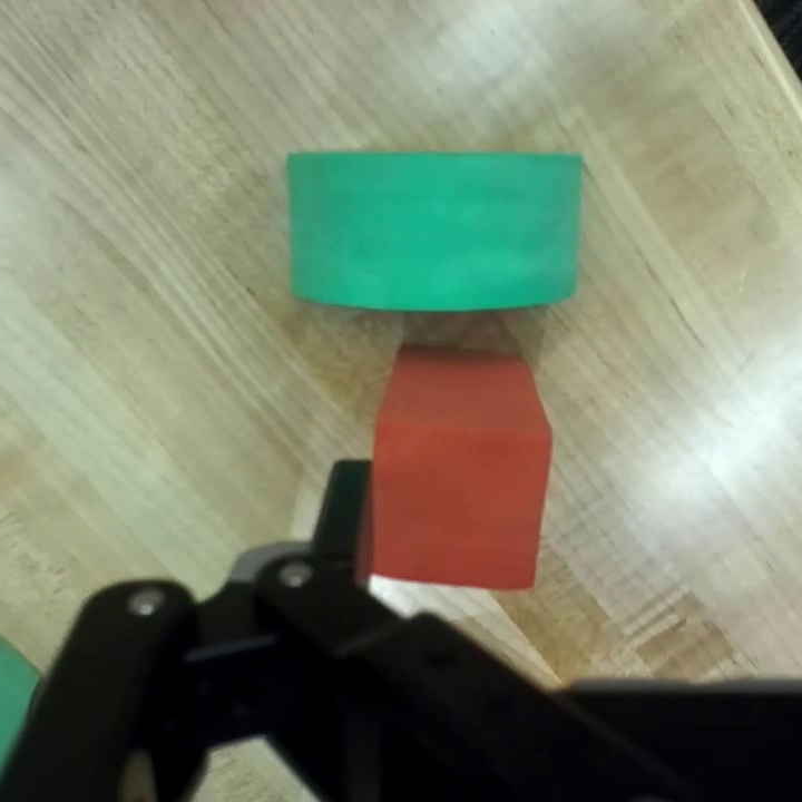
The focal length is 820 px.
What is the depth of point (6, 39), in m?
0.22
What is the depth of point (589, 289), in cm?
23.7
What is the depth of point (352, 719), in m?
0.09
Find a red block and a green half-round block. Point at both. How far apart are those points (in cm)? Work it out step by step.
Red block: at (462, 427), depth ≈ 16.9 cm
Green half-round block: at (432, 232), depth ≈ 19.5 cm
Difference in the image plane ≈ 4.6 cm
Depth difference = 19.5 − 16.9 = 2.6 cm
Straight-line distance = √(difference in the image plane² + depth difference²) = √(4.6² + 2.6²) = 5.3 cm
